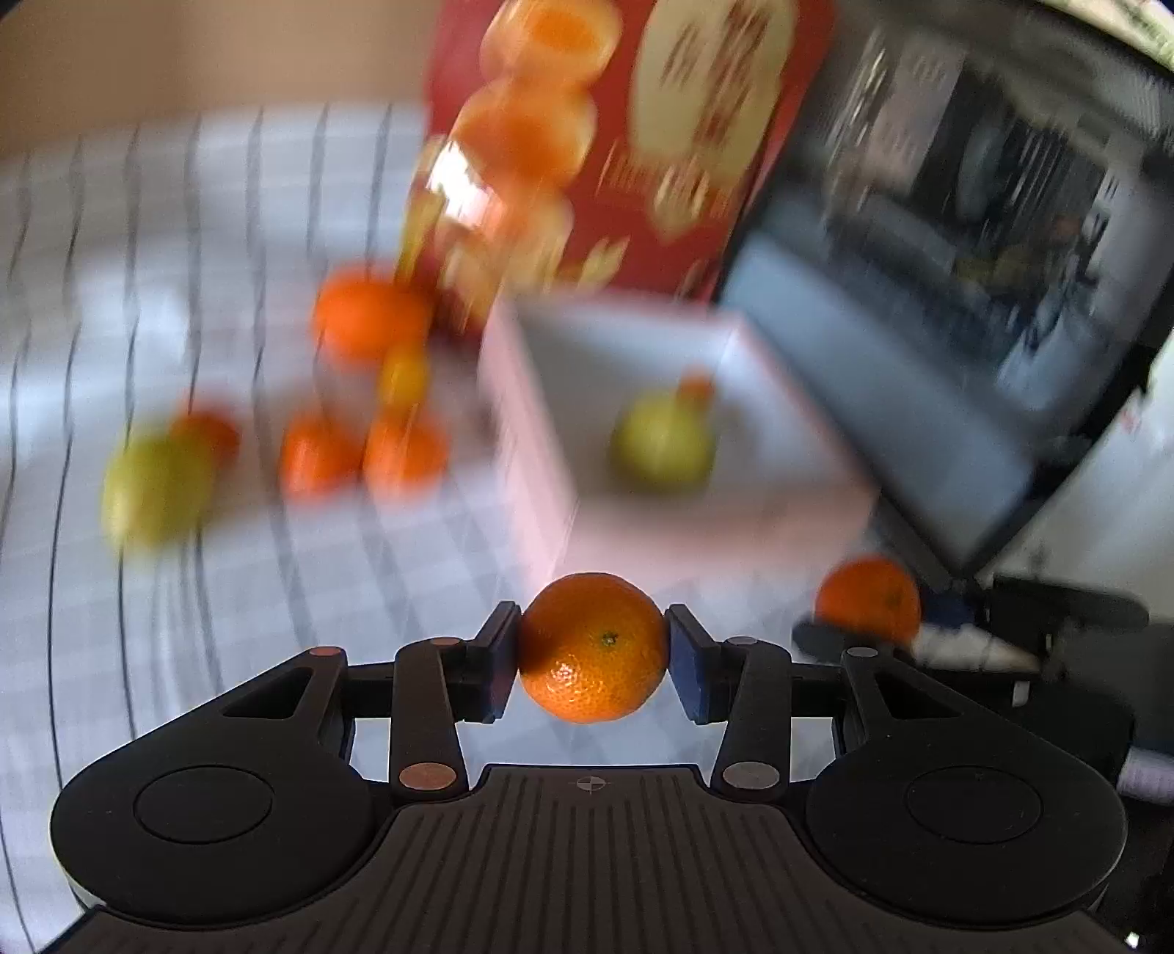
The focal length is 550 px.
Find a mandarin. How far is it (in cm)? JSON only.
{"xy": [593, 646], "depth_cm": 12.7}
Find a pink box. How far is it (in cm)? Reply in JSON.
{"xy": [544, 470], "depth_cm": 24.2}
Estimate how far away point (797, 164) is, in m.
0.41
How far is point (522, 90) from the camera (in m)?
0.26
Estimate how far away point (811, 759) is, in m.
0.23
